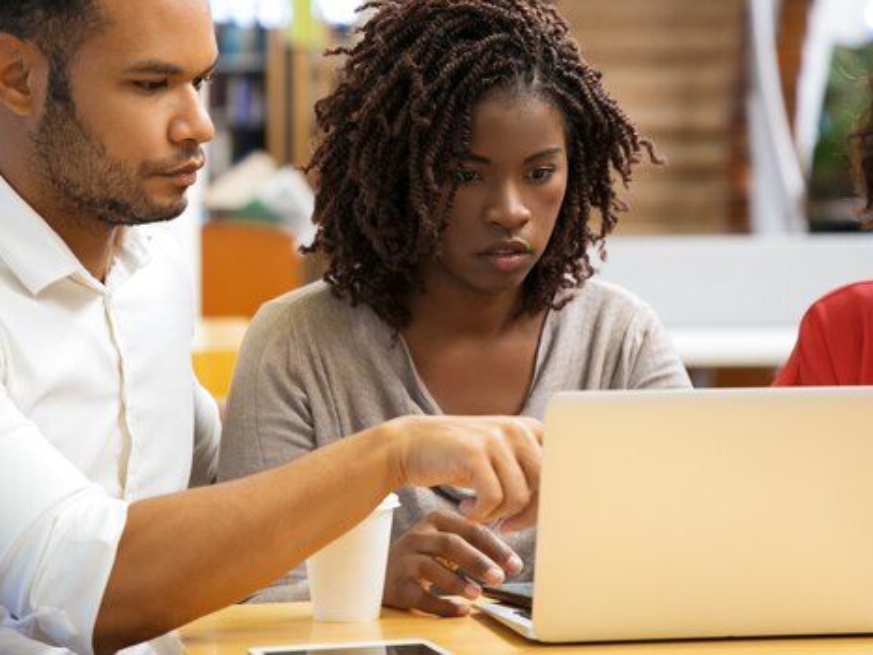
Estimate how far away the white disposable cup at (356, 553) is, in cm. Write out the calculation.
Edges: (389, 494), (366, 622)
True size ≈ 12.4 cm
Apparent size = sqrt((389 - 366)^2 + (622 - 494)^2) = 130 px
Focal length ≈ 1690 px
Distance = focal length * true size / apparent size = 1690 * 12.4 / 130 = 161.2 cm
